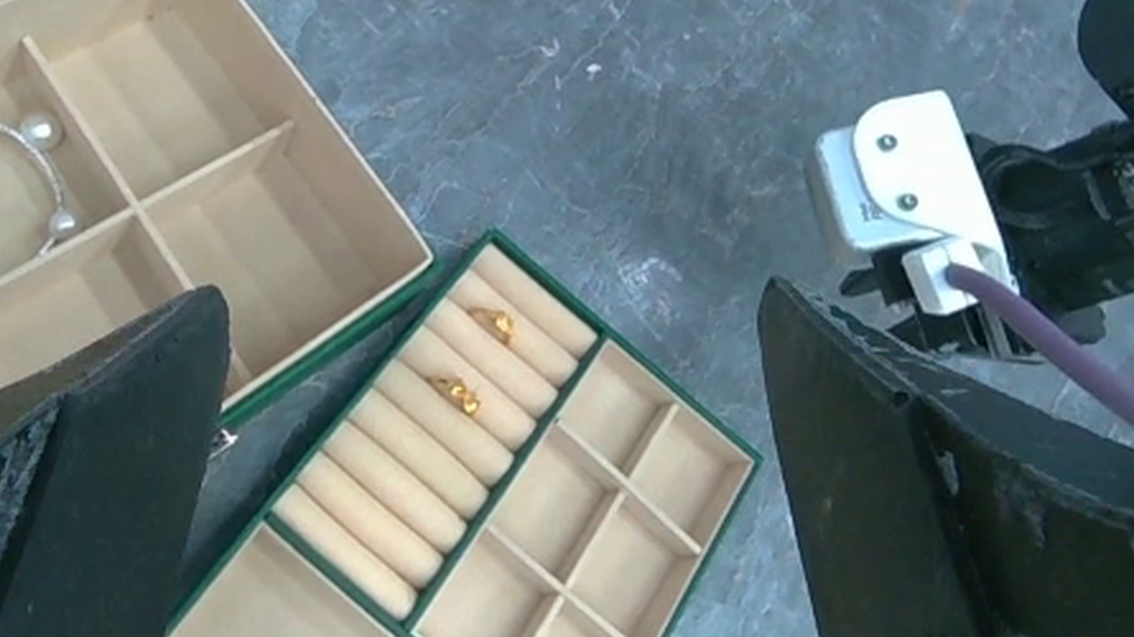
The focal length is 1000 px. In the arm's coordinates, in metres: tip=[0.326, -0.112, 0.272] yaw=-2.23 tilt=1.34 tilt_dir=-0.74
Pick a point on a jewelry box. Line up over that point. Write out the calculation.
Jewelry box: at (449, 600)
Going straight down, the gripper lands at: (291, 514)
Error right in the picture ≈ 0.063 m
Error up in the picture ≈ -0.028 m
Picture right, in the arm's axes = (cos(yaw), sin(yaw)) = (cos(-2.23), sin(-2.23)) = (-0.612, -0.790)
Picture up, in the arm's axes = (-sin(yaw), cos(yaw)) = (0.790, -0.612)
Move = error right × picture right + error up × picture up = 0.063 × (-0.612, -0.790) + (-0.028) × (0.790, -0.612) = (-0.061, -0.033) m
Goal = tip + move = (0.326, -0.112) + (-0.061, -0.033) = (0.265, -0.145) m
Length of the move = √((-0.061)² + (-0.033)²) = 0.069 m
Lined up already (within 0.02 m)? 0.069 ≥ 0.02, so no
